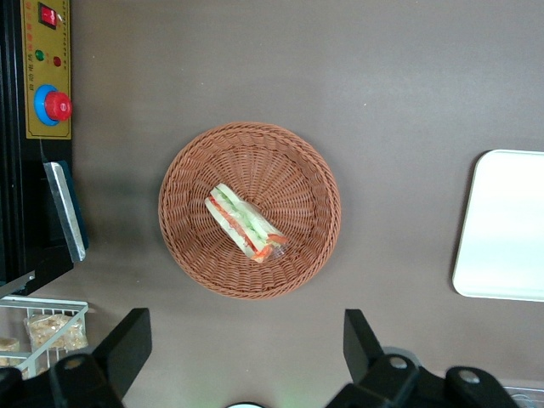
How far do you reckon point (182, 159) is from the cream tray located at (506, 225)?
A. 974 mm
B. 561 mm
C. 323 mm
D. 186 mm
B.
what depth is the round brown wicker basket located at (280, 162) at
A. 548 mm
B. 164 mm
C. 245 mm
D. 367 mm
A.
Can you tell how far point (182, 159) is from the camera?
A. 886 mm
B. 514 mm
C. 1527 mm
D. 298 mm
B.
